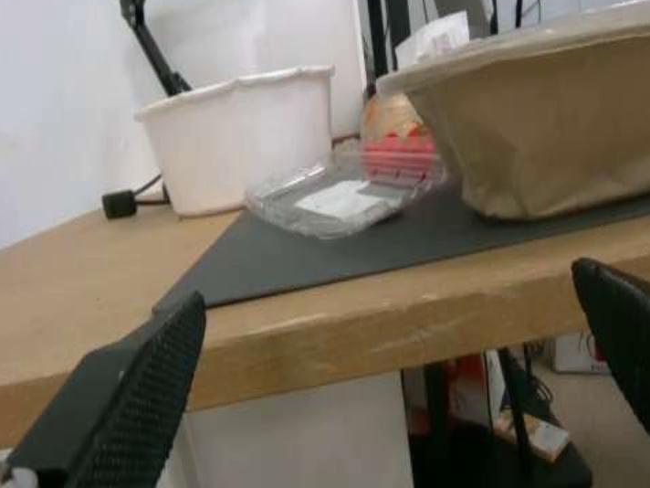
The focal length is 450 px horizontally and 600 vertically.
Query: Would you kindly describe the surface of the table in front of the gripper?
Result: It is a light wood tabletop, partly covered by a flat dark grey mat or sheet.
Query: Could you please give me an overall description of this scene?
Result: Two gripper fingers frame a view of a wooden table against a pale wall. A whitish tub, a clear plastic container with something red behind it, and a tan paper-like container sit on the table, some of them on a dark grey sheet. Below the table, a white panel and some clutter on the floor can be seen.
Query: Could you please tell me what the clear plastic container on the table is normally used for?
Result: A clear plastic container like that is normally used for holding or packaging food or other small items.
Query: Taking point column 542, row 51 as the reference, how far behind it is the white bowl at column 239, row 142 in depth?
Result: Depth difference is 10.9 inches.
